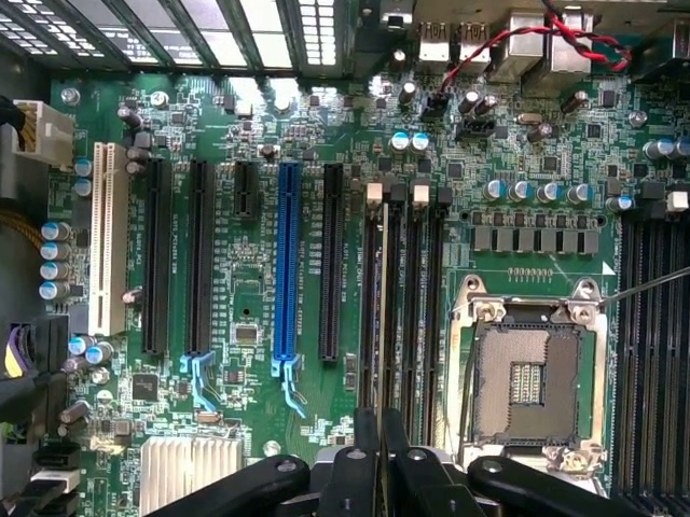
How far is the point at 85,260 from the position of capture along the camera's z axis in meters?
0.20

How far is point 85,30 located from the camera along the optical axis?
167 millimetres

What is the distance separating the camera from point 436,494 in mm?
82

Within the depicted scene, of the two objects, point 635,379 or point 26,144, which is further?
point 635,379

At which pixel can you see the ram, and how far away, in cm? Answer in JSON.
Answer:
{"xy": [381, 302], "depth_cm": 19.9}

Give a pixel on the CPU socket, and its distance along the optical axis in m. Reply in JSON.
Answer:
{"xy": [528, 382], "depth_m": 0.203}

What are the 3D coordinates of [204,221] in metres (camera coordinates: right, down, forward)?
(-0.066, -0.020, 0.199)

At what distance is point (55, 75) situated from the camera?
0.20m

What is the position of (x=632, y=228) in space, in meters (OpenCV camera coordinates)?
(0.136, -0.016, 0.199)

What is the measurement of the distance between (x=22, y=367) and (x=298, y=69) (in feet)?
0.55

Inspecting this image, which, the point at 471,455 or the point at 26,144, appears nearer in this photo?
the point at 26,144

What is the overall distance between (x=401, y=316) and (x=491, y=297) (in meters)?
0.04

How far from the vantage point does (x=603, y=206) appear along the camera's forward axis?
0.20 metres

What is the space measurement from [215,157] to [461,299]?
13.6 centimetres

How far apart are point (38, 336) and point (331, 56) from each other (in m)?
0.18

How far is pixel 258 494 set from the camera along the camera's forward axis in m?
0.08

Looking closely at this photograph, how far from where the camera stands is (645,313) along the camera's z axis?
0.665 feet

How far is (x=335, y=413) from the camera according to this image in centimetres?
20.3
